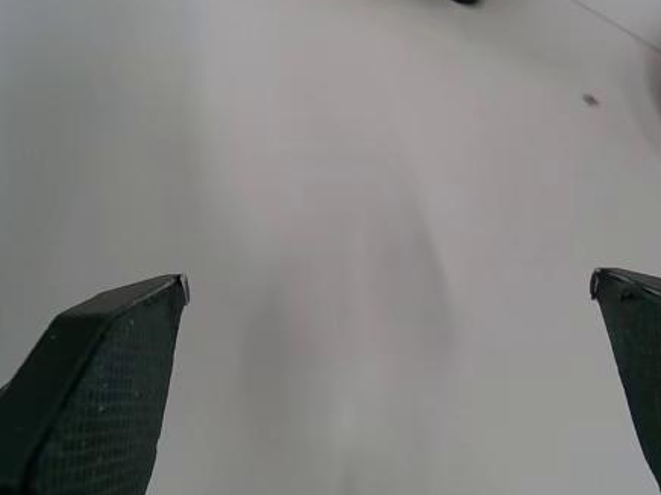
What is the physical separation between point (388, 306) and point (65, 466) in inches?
4.41

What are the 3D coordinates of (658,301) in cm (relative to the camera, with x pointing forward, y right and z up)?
(7.9, 4.5, -0.8)

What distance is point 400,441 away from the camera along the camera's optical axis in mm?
143

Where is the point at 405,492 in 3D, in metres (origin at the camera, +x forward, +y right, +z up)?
(0.135, 0.017, -0.057)

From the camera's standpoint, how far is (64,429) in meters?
0.06

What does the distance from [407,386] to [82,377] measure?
99 mm

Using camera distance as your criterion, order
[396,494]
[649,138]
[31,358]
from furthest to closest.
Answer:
[649,138] → [396,494] → [31,358]

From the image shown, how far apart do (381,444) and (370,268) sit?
0.05 m

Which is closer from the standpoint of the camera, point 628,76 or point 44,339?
point 44,339

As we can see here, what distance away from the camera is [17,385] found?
6.6cm

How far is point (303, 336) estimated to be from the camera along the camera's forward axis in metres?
0.16

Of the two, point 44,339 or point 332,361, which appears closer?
point 44,339

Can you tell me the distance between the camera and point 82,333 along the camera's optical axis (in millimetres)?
72

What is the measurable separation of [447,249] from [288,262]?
48 millimetres

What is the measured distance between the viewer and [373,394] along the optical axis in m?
0.15

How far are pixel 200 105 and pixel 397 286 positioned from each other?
0.09 meters

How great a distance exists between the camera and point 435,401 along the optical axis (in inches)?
5.88

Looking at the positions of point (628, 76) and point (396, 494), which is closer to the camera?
point (396, 494)

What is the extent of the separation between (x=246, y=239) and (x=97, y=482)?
10.7 cm

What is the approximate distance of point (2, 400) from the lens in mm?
65

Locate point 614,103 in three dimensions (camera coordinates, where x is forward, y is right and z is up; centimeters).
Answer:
(23.3, 11.4, 5.8)

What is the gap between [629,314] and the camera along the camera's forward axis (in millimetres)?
88

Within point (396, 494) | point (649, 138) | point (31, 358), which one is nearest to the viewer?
point (31, 358)
